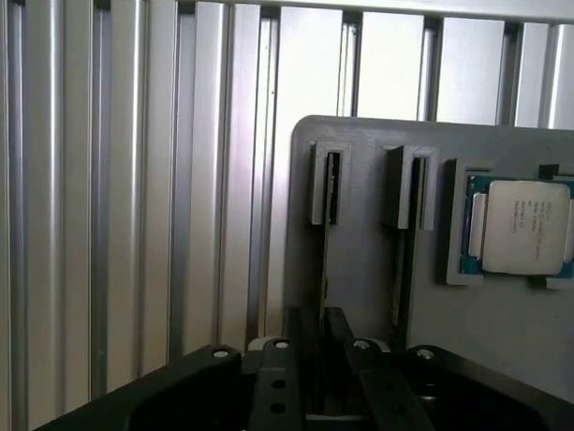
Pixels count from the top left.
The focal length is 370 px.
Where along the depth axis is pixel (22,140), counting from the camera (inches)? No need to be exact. About 7 inches
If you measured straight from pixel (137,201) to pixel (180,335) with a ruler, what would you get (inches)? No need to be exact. About 3 inches
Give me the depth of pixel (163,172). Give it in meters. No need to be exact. About 0.18 meters
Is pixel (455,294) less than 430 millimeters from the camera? Yes
